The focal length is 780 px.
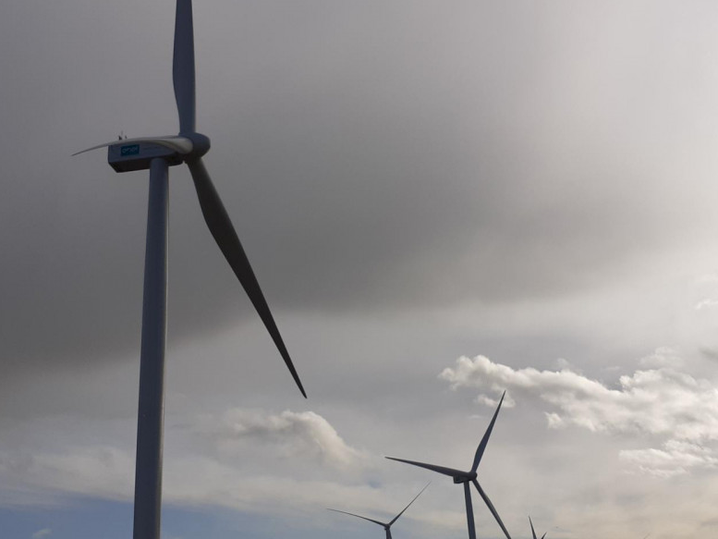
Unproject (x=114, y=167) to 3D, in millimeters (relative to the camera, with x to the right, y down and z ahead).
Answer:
(-12601, -5238, 39553)

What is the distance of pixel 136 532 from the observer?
31.1 metres

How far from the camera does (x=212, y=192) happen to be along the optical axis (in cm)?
4253

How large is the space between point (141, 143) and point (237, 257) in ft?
27.5

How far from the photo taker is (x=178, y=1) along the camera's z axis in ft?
157

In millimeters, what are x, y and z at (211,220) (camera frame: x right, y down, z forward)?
(-8334, -2776, 43351)

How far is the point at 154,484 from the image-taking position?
3170 cm

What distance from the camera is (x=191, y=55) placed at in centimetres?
4647

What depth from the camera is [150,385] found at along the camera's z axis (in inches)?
1306

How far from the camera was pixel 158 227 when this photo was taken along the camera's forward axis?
36.4m

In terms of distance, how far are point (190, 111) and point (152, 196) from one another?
8.61m

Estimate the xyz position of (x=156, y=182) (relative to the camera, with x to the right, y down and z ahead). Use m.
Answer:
(-10.02, -4.31, 38.09)

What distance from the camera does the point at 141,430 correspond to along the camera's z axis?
32.5 meters

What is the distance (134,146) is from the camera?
3916 cm
